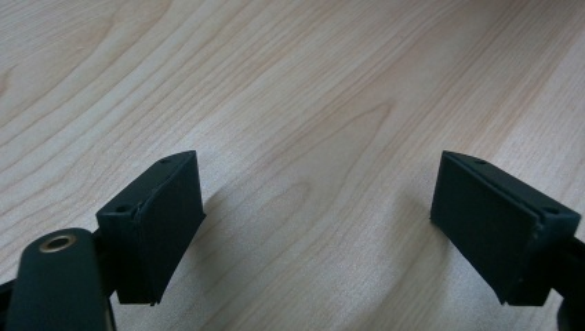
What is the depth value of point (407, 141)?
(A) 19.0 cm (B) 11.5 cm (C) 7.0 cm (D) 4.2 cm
(B)
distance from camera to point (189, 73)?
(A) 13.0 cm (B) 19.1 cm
(A)
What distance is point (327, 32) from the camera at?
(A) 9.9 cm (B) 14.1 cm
(B)
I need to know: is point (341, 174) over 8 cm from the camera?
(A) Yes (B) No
(A)
